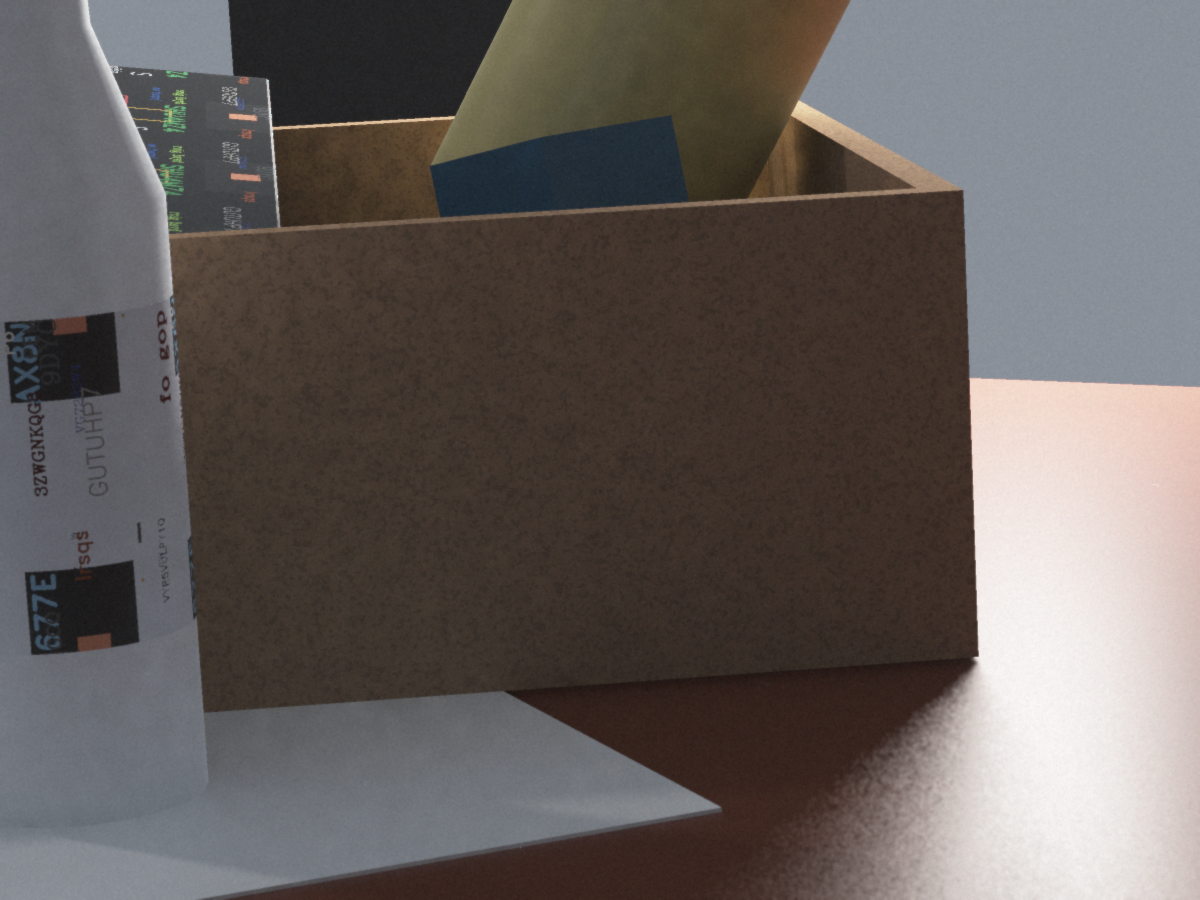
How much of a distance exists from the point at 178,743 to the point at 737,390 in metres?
0.175

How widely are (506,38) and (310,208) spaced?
0.136m

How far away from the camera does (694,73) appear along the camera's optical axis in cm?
104.2

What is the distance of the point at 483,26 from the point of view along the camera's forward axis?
13.905 ft

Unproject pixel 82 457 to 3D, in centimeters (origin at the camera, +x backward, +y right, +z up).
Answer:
(-79.8, -11.4, -0.2)

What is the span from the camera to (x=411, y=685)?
911 mm

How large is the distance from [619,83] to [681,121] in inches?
0.84

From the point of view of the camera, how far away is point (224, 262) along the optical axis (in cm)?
88.8

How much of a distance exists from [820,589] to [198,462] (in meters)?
0.160

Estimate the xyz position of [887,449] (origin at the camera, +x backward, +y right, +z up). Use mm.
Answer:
(-912, 73, 0)

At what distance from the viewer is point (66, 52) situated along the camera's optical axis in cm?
79.7

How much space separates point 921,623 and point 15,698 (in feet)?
0.793

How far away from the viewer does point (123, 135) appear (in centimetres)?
80.4

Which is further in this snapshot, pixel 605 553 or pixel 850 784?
pixel 605 553

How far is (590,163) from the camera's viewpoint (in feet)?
3.128

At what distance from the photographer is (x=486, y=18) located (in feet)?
13.892

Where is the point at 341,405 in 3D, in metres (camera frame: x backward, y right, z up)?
(-0.897, -0.064, 0.011)

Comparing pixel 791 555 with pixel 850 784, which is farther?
pixel 791 555

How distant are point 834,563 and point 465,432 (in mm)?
100

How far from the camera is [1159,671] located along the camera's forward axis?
0.903 m
